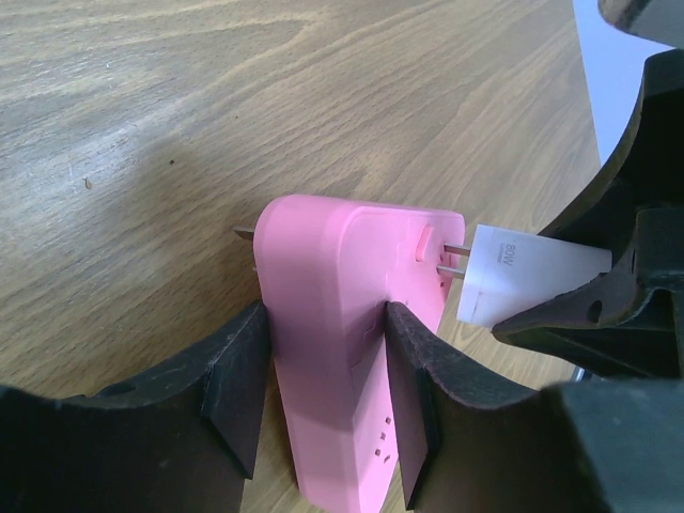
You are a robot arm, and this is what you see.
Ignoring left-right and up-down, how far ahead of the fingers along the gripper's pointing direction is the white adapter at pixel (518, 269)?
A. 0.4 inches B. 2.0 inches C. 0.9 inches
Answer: C. 0.9 inches
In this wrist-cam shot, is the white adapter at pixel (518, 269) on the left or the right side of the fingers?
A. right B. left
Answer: A. right
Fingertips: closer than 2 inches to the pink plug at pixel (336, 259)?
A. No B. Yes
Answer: B. Yes
